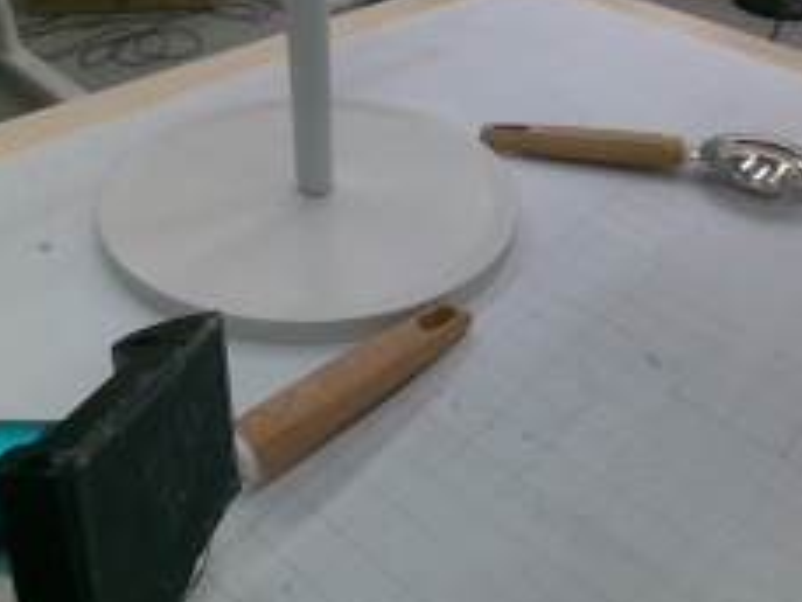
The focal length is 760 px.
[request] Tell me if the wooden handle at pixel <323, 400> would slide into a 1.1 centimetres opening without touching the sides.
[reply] Nope
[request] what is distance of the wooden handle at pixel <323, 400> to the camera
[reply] 0.267 metres
